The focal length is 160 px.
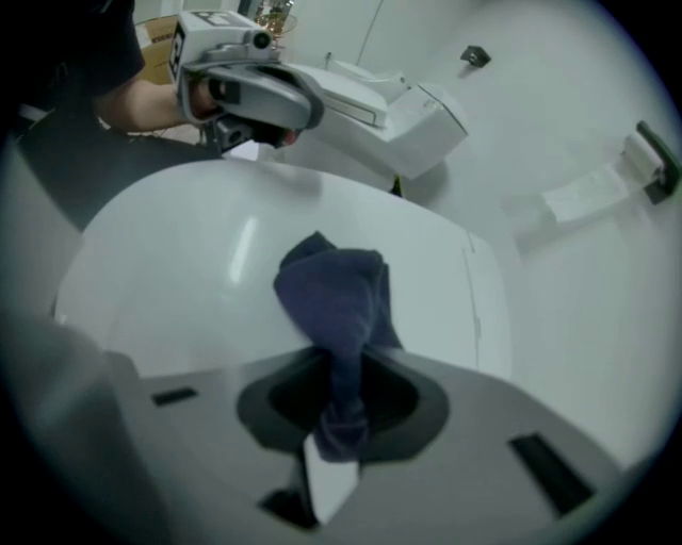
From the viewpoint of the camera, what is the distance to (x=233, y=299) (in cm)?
9.8

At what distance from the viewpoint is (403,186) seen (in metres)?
0.955

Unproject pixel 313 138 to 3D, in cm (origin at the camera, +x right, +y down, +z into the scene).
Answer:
(-12.3, -54.4, 55.9)

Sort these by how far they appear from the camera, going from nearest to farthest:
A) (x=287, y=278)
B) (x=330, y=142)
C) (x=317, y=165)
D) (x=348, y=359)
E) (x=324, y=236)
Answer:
(x=348, y=359) → (x=287, y=278) → (x=324, y=236) → (x=330, y=142) → (x=317, y=165)

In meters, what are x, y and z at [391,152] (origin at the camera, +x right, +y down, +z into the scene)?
(0.182, -0.438, 0.516)

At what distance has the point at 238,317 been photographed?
0.096 meters

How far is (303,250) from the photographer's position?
0.428 ft

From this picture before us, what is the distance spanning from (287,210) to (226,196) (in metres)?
0.056

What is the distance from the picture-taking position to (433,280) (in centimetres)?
18.3

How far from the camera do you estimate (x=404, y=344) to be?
0.461ft

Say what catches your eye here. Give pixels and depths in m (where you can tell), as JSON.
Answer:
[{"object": "cloth", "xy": [336, 299], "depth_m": 0.106}, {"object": "glossy lid", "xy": [192, 254]}]

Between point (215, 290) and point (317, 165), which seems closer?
point (215, 290)

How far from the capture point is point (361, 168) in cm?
68.0

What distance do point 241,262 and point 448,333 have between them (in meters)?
0.229

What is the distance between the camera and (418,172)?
578mm

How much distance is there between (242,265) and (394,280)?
0.449 feet

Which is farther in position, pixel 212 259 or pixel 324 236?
pixel 324 236

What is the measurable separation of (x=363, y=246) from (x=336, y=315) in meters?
0.078
